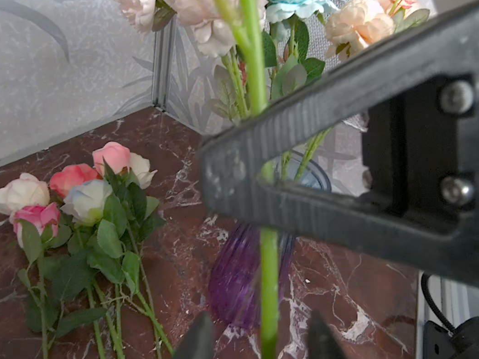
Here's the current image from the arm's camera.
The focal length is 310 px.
> Splitting the image with a vertical line between the stem at column 101, row 349 and the vase at column 238, row 314, is the vase at column 238, row 314 in the left or right part?
right
> Working left-to-right across the frame, which of the stem at column 101, row 349 and the vase at column 238, row 314 gets handled last, the vase at column 238, row 314 or the stem at column 101, row 349?
the vase
